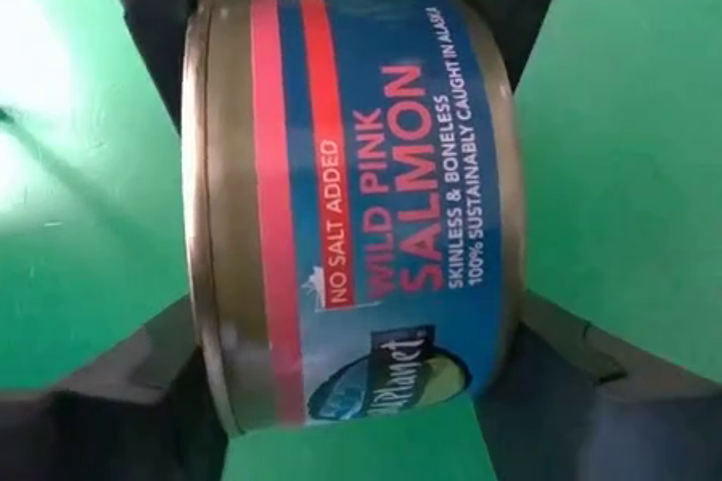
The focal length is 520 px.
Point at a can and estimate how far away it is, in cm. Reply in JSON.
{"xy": [348, 208], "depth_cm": 6.5}
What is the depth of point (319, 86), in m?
0.068
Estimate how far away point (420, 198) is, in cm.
6.6
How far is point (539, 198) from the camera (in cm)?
16.4
